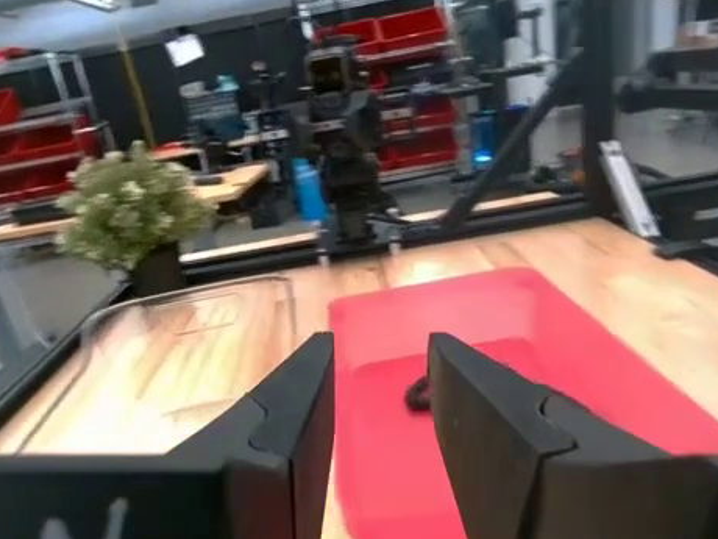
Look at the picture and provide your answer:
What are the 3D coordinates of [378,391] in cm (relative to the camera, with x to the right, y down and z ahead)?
(1.6, 10.6, 44.0)

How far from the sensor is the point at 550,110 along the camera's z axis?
29.31 inches

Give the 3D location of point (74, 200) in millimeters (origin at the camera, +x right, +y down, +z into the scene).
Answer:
(-367, -88, 633)

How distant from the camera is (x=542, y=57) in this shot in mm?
3925

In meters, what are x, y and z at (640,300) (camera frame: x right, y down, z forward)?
(0.284, 0.032, 0.520)

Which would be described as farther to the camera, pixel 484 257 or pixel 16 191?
pixel 16 191

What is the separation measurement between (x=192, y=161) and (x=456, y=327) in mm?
3818

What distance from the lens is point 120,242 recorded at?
640mm

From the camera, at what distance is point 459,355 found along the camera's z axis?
9.3 centimetres

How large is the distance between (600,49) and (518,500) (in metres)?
0.79

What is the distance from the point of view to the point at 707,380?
0.39 meters

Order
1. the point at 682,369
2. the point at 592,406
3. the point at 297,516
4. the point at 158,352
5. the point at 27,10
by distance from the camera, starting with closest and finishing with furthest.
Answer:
the point at 297,516 → the point at 592,406 → the point at 682,369 → the point at 158,352 → the point at 27,10

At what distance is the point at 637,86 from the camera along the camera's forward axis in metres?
1.00

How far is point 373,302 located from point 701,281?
1.144ft

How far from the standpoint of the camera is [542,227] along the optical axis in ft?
2.54

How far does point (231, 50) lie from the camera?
174.74 inches

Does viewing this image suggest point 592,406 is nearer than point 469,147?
Yes

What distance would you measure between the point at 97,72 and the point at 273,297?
462.5cm

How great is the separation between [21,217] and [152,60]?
2756 millimetres

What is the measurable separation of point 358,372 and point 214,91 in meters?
4.51

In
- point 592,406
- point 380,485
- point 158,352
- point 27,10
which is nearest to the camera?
point 380,485

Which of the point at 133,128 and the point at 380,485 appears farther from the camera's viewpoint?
the point at 133,128

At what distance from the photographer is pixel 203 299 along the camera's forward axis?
2.347 feet
